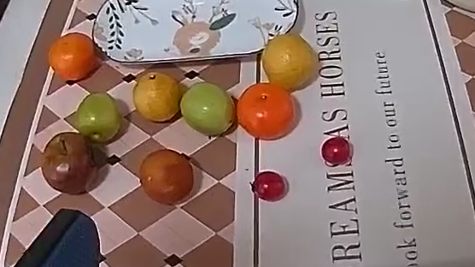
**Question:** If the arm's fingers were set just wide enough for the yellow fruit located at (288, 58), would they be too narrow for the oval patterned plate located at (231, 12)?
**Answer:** yes

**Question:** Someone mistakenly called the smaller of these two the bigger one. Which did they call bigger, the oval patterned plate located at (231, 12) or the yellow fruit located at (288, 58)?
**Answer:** the yellow fruit

